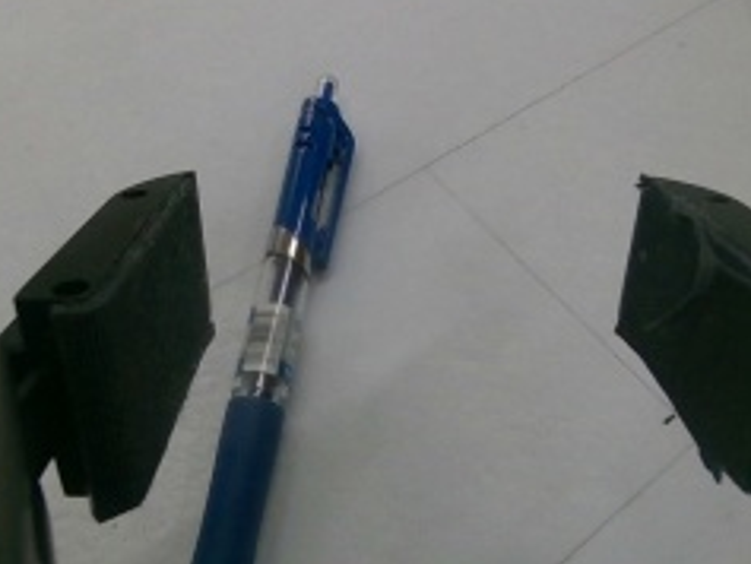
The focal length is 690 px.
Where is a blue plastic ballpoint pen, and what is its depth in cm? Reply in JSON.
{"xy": [321, 144], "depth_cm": 17.5}
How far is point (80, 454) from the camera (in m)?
0.08
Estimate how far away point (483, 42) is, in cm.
20.8
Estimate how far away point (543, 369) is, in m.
0.15
